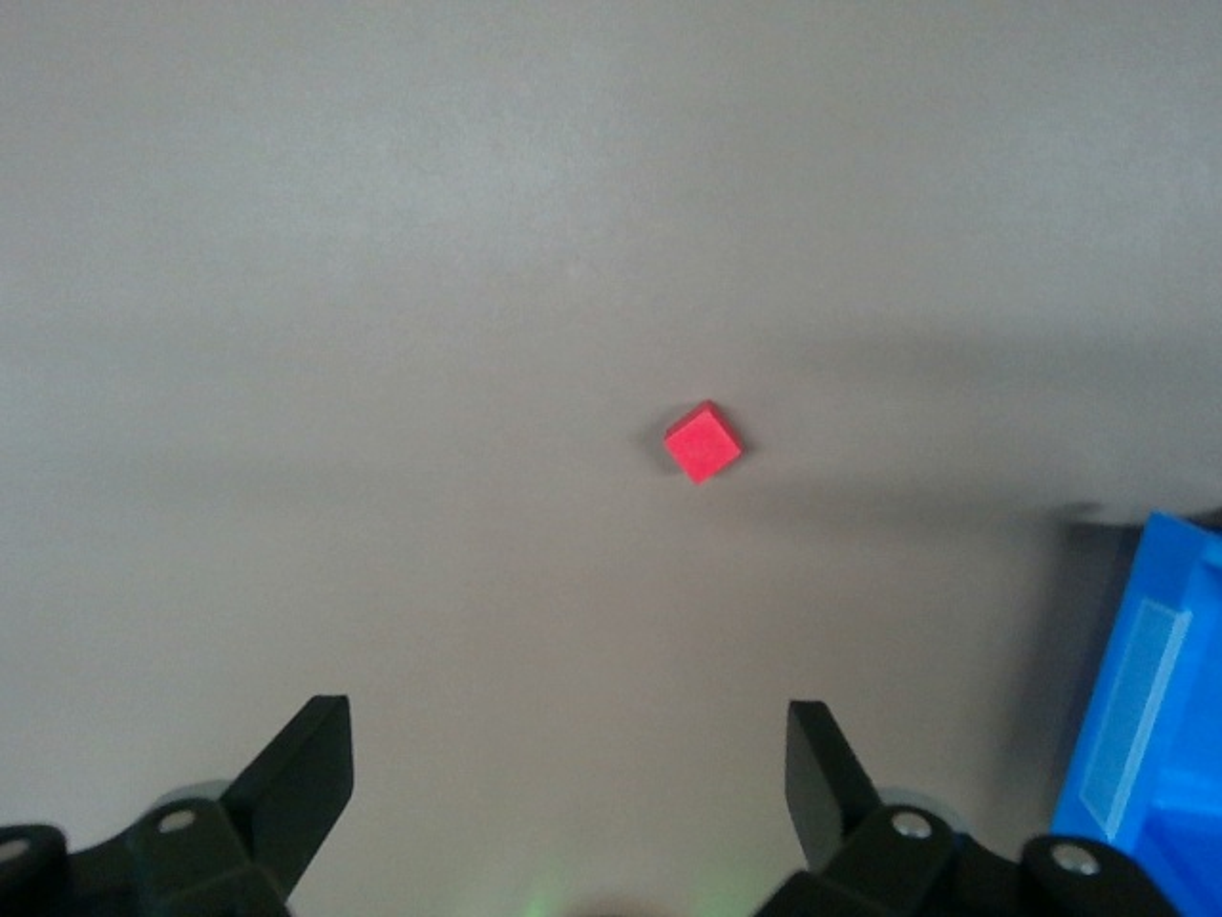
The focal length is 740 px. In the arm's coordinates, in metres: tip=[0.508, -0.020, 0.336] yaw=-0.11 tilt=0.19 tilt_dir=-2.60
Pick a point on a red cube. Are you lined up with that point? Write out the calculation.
Red cube: pixel (701, 440)
Spot straight below the gripper: (675, 463)
Gap right in the picture: about 0.017 m
Gap up in the picture: about 0.019 m
Picture right, in the arm's axes = (cos(yaw), sin(yaw)) = (cos(-0.11), sin(-0.11)) = (0.994, -0.110)
Picture up, in the arm's axes = (-sin(yaw), cos(yaw)) = (0.110, 0.994)
Move = gap right * picture right + gap up * picture up = 0.017 * (0.994, -0.110) + 0.019 * (0.110, 0.994) = (0.019, 0.017) m
New position = tip + move = (0.508, -0.020) + (0.019, 0.017) = (0.527, -0.003) m
Distance to move = sqrt(0.019^2 + 0.017^2) = 0.025 m
Lined up (within 0.02 m)? 0.025 >= 0.02, so no
